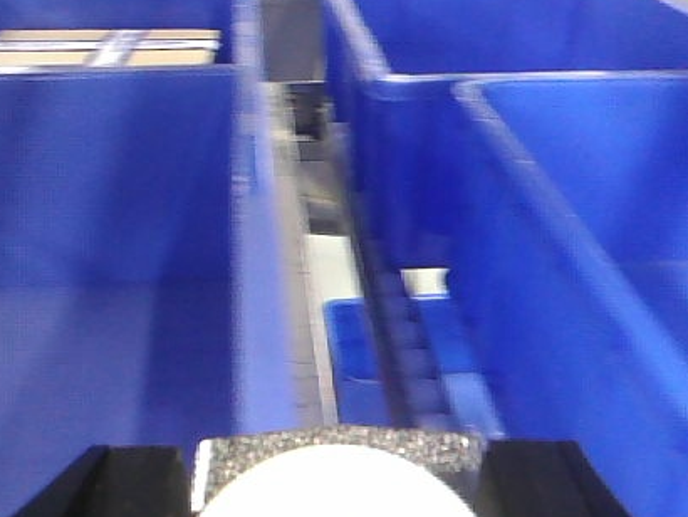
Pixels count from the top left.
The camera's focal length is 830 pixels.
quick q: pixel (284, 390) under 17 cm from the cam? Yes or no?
No
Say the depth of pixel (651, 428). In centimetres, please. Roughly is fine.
32 cm
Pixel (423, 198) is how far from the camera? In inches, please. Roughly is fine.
26 in
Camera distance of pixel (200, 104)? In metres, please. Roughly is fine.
0.58 m
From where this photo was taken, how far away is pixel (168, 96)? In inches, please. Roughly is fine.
23 in
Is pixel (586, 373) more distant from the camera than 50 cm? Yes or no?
No
